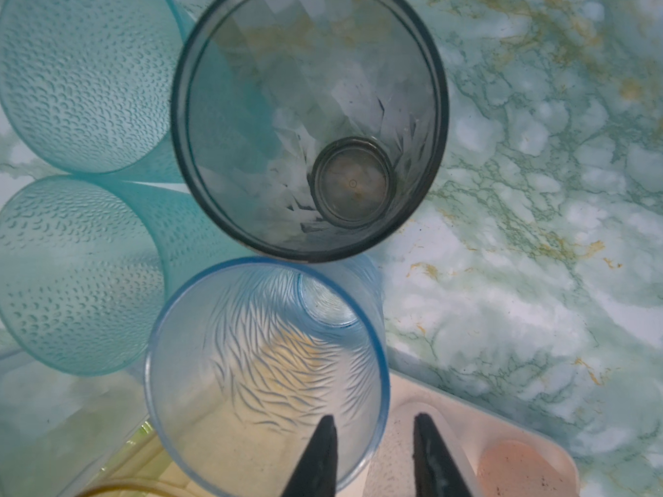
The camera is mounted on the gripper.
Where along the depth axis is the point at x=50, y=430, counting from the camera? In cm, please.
15.5 cm.
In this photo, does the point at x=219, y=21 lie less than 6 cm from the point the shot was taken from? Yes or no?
No.
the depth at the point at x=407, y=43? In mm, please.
96 mm.
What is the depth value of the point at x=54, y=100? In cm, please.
14.3 cm.
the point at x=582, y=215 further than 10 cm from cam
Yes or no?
Yes.
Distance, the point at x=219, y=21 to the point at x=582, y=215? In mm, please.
239 mm.
